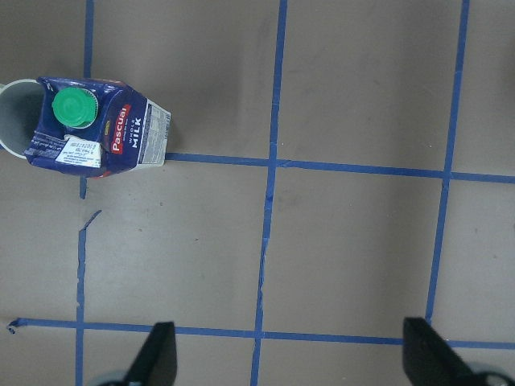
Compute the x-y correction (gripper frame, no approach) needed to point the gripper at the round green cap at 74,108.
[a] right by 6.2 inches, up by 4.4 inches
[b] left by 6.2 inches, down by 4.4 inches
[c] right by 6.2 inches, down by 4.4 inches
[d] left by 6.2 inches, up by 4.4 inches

d

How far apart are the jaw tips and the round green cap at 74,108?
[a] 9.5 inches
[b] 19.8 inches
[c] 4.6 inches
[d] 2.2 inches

a

